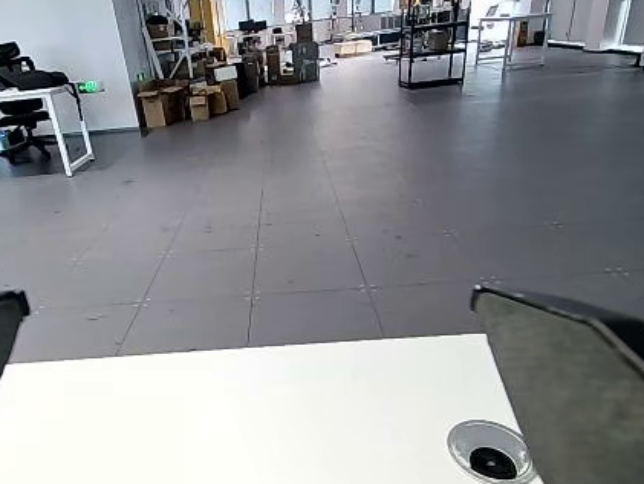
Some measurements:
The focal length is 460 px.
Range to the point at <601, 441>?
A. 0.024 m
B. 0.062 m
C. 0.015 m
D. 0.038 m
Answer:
B
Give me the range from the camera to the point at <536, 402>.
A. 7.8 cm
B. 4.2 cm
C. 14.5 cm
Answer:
A
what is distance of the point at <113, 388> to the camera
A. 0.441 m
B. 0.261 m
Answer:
A
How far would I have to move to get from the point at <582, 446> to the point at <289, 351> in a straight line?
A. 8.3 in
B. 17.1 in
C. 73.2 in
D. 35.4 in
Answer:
B
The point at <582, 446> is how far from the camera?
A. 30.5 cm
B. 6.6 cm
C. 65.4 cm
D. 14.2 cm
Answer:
B
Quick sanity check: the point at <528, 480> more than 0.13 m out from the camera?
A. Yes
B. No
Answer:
A
